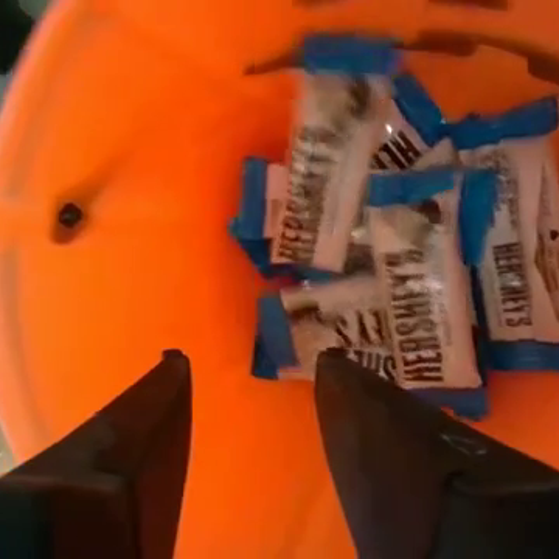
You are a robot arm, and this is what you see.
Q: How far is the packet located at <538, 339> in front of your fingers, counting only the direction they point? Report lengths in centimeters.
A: 6.6 cm.
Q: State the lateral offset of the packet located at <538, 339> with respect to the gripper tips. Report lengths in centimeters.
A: Around 10.8 cm to the right.
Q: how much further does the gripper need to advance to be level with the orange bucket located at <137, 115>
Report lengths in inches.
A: 2.1 in more.
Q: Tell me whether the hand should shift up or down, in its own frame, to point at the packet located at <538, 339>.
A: In the gripper's frame, pointing straight at the packet located at <538, 339> requires the gripper to move down.
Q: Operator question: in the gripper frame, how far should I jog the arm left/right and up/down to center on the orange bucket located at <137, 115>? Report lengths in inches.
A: You'd move 1.2 in to the left and 2.0 in up.
